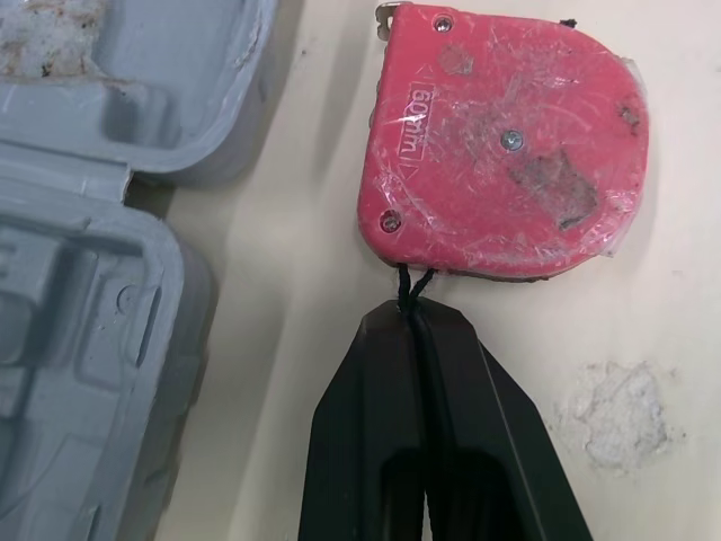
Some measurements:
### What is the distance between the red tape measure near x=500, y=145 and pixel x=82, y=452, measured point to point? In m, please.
0.111 m

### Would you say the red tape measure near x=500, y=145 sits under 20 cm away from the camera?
yes

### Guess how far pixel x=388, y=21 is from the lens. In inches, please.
4.0 in

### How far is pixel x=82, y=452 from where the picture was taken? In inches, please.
3.8 in

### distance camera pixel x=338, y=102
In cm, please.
11.2 cm

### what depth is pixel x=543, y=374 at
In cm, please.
9.7 cm

